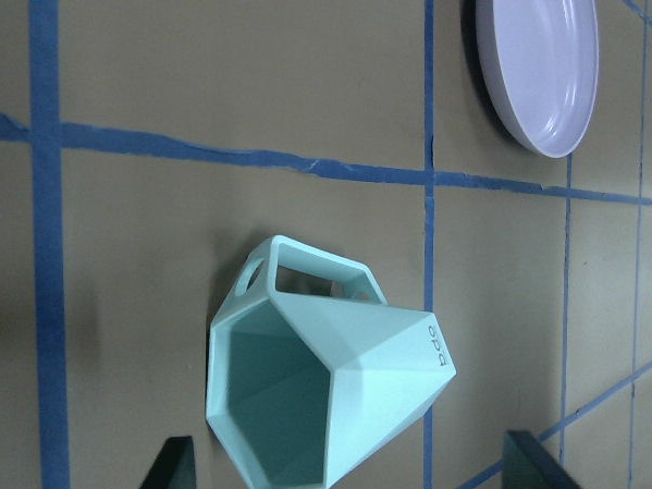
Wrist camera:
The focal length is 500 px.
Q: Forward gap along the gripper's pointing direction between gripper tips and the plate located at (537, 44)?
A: The plate: 30.5 cm.
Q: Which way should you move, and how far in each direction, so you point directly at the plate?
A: 18.5 cm to the right and 21.5 cm up, then it's aligned.
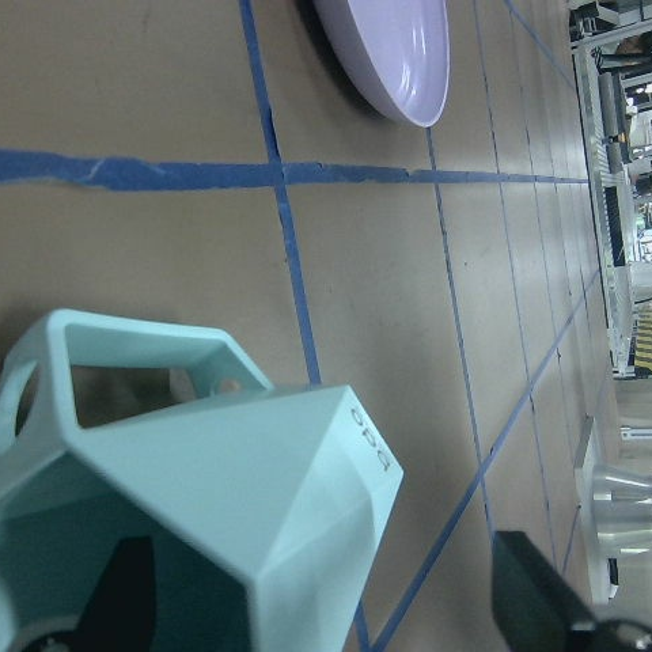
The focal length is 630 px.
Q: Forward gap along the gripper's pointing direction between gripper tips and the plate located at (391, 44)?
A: The plate: 27.3 cm.
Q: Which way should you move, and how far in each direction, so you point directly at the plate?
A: 6.2 cm to the right and 21.2 cm up, then it's aligned.
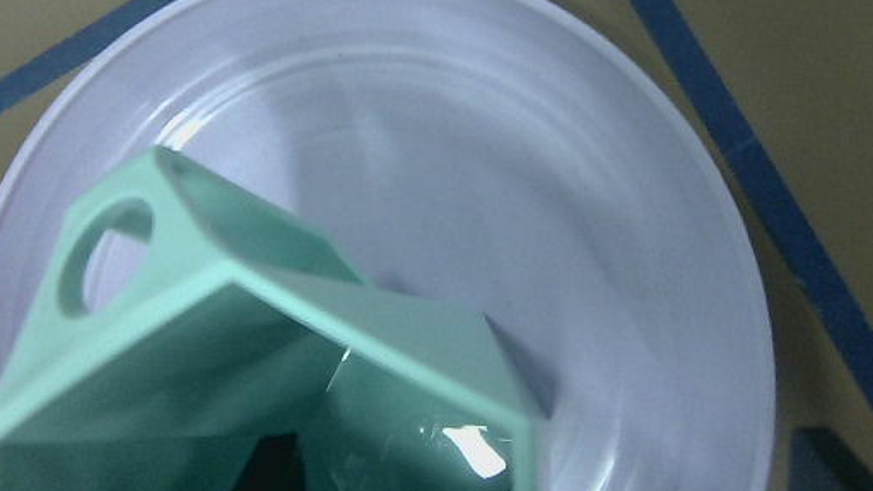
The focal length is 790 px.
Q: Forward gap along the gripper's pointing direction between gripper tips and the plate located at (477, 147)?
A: The plate: 5.1 cm.
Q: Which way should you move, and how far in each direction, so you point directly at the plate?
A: 1.3 cm to the left and 5.6 cm up, then it's aligned.
